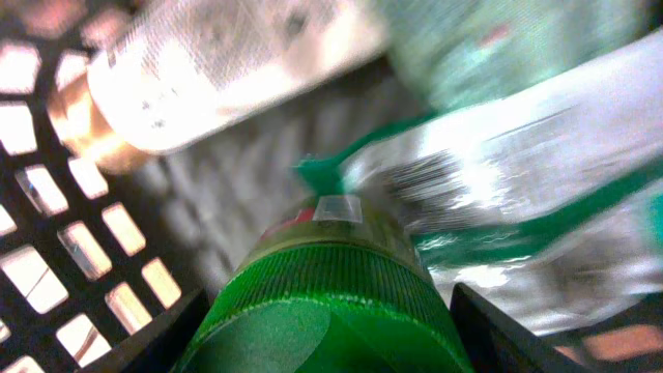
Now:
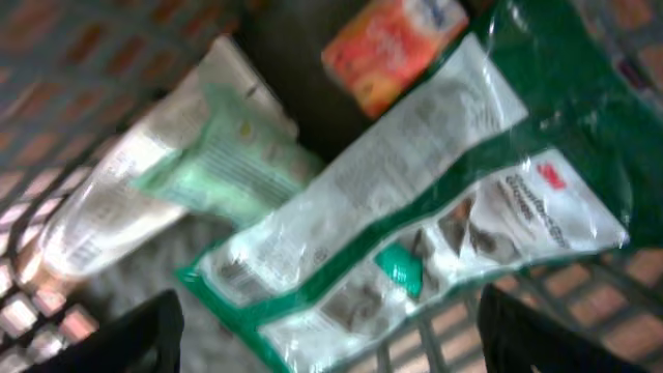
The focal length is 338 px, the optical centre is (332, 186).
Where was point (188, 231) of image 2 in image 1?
[309, 118]
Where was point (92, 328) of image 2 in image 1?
[139, 235]
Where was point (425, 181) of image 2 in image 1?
out of view
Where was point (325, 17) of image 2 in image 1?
out of view
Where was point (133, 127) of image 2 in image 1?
out of view
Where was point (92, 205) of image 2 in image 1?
[200, 20]
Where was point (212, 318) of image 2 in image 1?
hidden
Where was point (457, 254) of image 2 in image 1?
out of view
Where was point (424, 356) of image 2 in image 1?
out of view
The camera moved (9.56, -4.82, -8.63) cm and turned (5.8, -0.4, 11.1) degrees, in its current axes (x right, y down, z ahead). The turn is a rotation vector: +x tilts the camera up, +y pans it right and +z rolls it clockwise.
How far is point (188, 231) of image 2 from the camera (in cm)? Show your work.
Same point in image 1: (309, 118)
Lens distortion: small
Without the rotation = (309, 118) rotated by (-5.8, 0.4, -11.1) degrees = (302, 158)
Parallax in x = 302 − 188 = 114 px
Pixels from centre = 302 − 332 = -30 px
Depth = (focal length × move right − pixels from centre × move ahead) ÷ parallax = (338 × 9.56 − (-30) × (-8.63)) ÷ 114 = (3231.28 − 258.9) ÷ 114 = 2972.38 ÷ 114 = 26.1 cm
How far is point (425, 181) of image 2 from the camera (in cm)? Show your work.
Same point in image 1: out of view, so can't triangulate
Depth ≈ 19.0 cm
